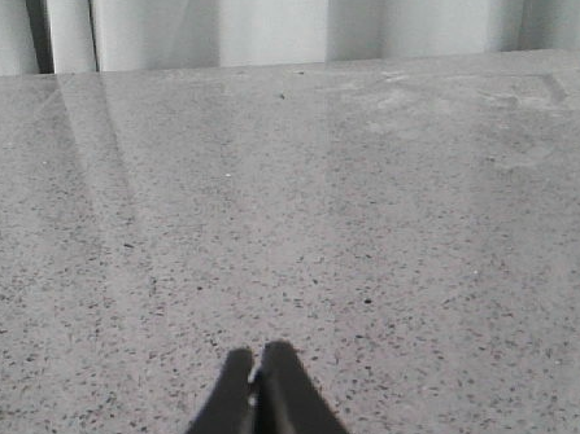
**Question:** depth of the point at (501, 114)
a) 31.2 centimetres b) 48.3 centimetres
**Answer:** b)

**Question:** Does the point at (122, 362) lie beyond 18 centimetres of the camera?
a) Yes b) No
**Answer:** a)

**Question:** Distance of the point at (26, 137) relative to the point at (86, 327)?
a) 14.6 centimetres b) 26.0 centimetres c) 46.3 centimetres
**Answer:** b)

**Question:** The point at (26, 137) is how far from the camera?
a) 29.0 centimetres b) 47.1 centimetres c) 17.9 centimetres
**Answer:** b)

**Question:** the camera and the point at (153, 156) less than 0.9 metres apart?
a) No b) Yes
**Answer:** b)

